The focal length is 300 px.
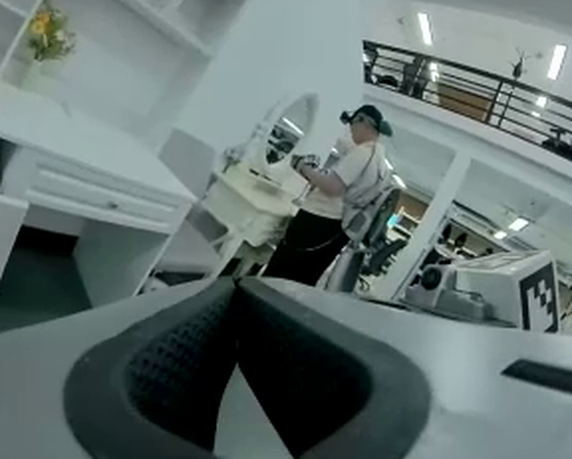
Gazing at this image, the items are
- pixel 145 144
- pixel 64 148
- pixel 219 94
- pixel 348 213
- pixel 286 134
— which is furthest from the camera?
pixel 286 134

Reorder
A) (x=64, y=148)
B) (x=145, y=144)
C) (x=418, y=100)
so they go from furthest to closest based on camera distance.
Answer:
(x=418, y=100) → (x=145, y=144) → (x=64, y=148)

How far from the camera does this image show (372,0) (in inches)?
185.29

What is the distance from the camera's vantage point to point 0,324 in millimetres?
955

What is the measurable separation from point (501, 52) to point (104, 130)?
20.160 ft

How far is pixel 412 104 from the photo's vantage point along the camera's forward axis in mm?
4354

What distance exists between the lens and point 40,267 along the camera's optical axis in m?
1.338

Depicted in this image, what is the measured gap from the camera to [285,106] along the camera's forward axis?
6.647 ft

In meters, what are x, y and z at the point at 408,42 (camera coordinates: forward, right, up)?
(4.971, 2.542, 3.453)

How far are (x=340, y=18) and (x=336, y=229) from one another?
163.5 cm

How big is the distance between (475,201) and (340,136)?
3.153 metres

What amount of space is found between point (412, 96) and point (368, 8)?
217.5 cm

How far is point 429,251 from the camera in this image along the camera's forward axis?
14.245 feet

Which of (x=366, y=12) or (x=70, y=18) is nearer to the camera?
(x=70, y=18)

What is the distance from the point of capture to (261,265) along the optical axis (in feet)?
7.320

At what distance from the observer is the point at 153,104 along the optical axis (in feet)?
4.322

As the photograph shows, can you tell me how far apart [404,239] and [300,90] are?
2.906 metres

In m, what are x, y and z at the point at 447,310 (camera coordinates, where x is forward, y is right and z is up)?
(0.230, 0.123, -0.066)

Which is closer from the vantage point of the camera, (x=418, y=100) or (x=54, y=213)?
(x=54, y=213)

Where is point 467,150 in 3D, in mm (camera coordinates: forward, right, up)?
(4044, 2678, 1005)

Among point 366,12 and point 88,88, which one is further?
point 366,12

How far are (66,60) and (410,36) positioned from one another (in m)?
6.017

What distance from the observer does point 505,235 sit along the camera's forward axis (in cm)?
452.4
